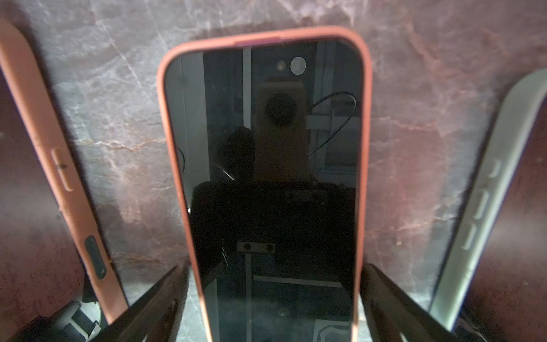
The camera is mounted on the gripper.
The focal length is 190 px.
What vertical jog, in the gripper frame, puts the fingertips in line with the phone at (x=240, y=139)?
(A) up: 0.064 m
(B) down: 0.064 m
(A)
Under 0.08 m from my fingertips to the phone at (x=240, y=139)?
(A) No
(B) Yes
(B)
